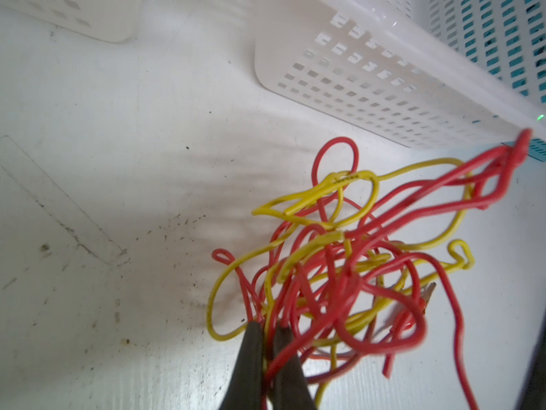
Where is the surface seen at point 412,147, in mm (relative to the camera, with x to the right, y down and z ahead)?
(144, -56, 240)

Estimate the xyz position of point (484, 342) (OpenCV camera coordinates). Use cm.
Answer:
(21.6, 13.1, 23.8)

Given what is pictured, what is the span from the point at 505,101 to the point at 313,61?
0.104 meters

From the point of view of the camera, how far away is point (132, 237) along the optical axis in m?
0.134

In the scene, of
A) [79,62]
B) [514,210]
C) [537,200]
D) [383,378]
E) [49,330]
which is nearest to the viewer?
[49,330]

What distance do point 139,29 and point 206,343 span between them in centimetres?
20.1

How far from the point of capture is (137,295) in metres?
0.130

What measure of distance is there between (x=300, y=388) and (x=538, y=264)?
0.416 meters

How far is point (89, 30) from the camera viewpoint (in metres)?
0.134

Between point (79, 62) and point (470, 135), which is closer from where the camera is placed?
point (79, 62)

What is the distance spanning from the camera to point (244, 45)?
0.187m

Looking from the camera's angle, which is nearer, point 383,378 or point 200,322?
point 200,322

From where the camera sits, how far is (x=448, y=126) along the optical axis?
0.583 feet

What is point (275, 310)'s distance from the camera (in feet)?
0.298

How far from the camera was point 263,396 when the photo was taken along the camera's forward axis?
0.221ft

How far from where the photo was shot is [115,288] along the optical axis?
0.416 ft

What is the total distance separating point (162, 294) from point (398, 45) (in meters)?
0.168
